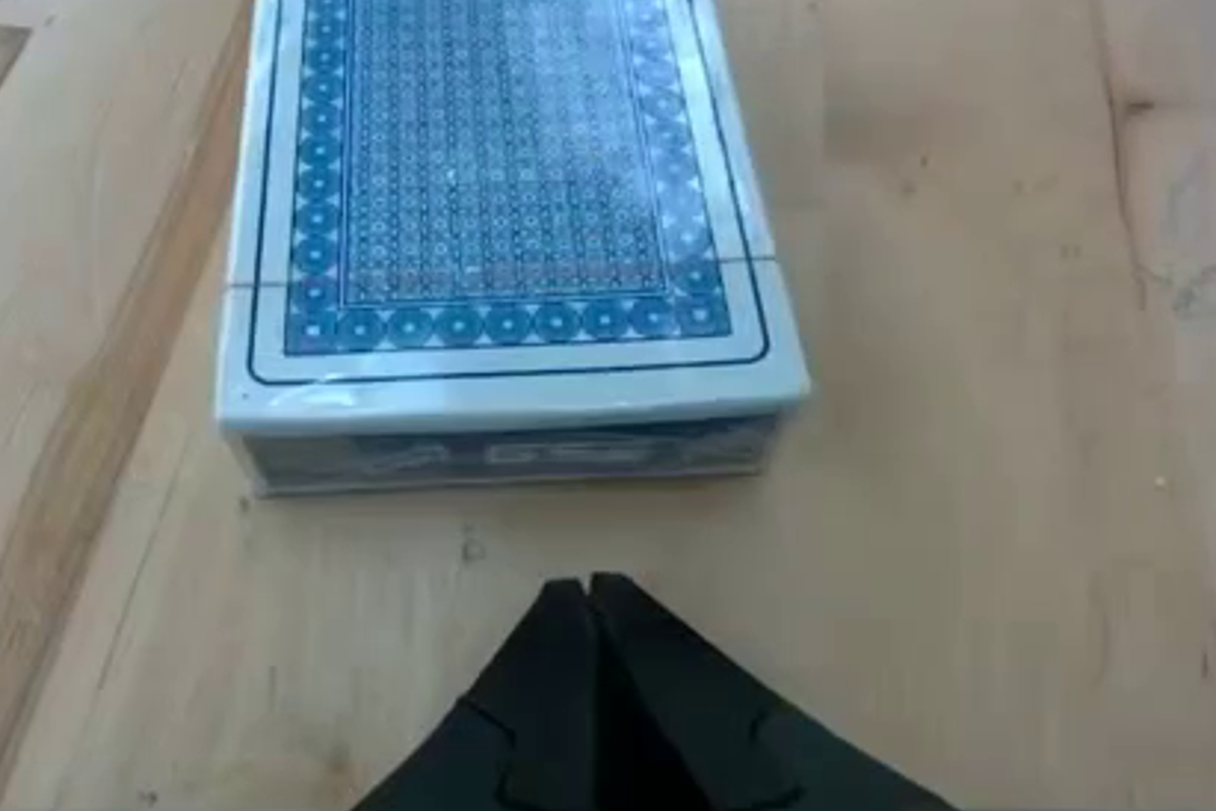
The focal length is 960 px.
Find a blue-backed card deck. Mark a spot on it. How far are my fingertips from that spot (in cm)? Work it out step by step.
Where the fingertips would meet: at (588, 617), depth: about 11.0 cm
Blue-backed card deck: at (498, 190), depth: about 10.6 cm
Ahead = object depth - fingertip depth = 10.6 - 11.0 = -0.4 cm
Right of the fingertips: about -1.0 cm
Down from the fingertips: about -4.8 cm
Total distance = sqrt(ahead^2 + right^2 + down^2) = sqrt((-0.4)^2 + (-1.0)^2 + (-4.8)^2) = 4.9 cm
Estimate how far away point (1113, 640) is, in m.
0.098
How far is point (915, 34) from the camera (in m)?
0.139
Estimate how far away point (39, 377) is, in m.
0.115
